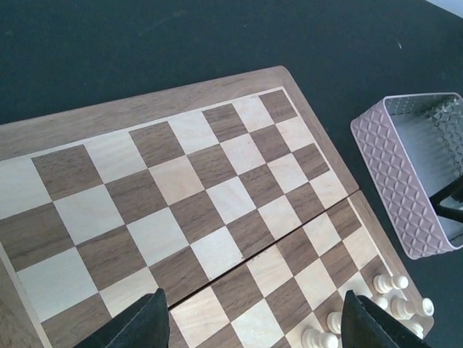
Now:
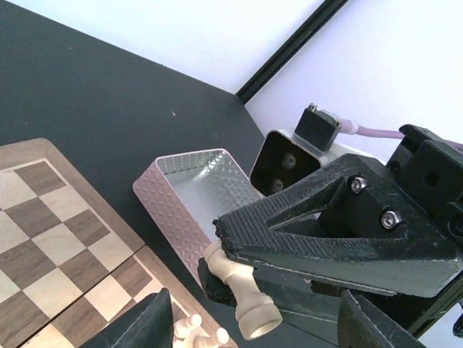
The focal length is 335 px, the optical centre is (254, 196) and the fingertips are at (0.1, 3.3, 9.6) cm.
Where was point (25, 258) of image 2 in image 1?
[262, 180]
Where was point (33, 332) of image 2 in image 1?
[262, 248]
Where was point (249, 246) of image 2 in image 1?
out of view
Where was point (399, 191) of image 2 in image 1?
out of view
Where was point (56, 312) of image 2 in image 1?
[280, 235]
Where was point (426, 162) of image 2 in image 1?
out of view
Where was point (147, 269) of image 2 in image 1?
[358, 214]
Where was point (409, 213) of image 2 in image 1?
out of view
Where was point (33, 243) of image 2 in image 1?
[268, 168]
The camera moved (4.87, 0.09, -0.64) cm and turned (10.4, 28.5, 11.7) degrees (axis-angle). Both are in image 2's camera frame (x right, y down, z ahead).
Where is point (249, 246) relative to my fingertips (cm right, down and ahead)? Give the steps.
Same point in image 1: out of view, so can't triangulate
Depth ~ 10.4 cm
Right of the camera = (x - centre x) * depth / focal length = (249 - 254) * 10.4 / 335 = -0.2 cm
Down from the camera = (y - centre y) * depth / focal length = (246 - 196) * 10.4 / 335 = 1.6 cm
Offset = (right, down, depth) - fingertips = (-0.2, 1.6, 10.4) - (0.1, 3.3, 9.6) = (-0.3, -1.7, 0.8) cm
Between the fingers? no
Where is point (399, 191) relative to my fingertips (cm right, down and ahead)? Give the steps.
Same point in image 1: out of view, so can't triangulate
Depth ~ 13.7 cm
Right of the camera = (x - centre x) * depth / focal length = (399 - 254) * 13.7 / 335 = 5.9 cm
Down from the camera = (y - centre y) * depth / focal length = (191 - 196) * 13.7 / 335 = -0.2 cm
Offset = (right, down, depth) - fingertips = (5.9, -0.2, 13.7) - (0.1, 3.3, 9.6) = (5.8, -3.5, 4.1) cm
Between the fingers? no
